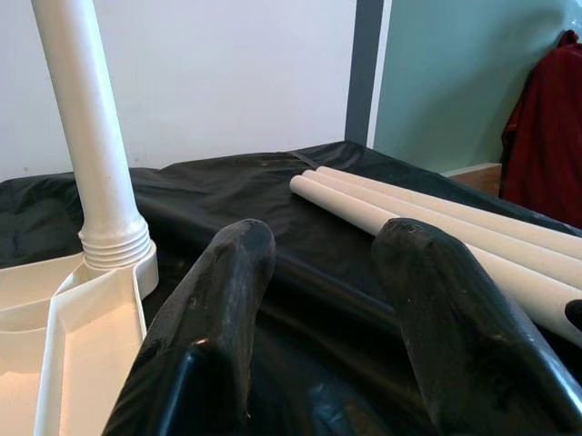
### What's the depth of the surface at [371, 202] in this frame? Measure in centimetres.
44.2

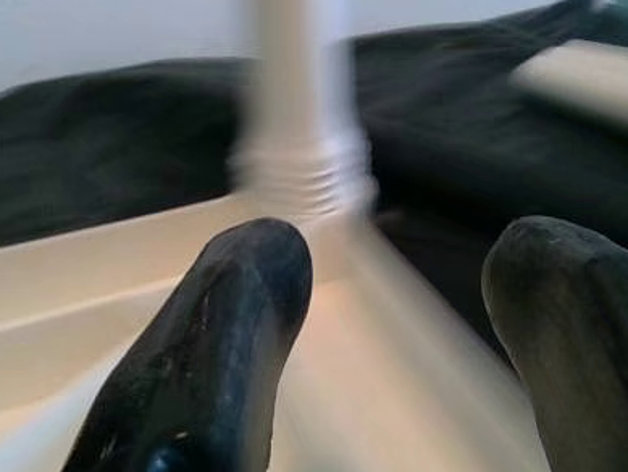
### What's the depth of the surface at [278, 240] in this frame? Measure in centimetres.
9.2

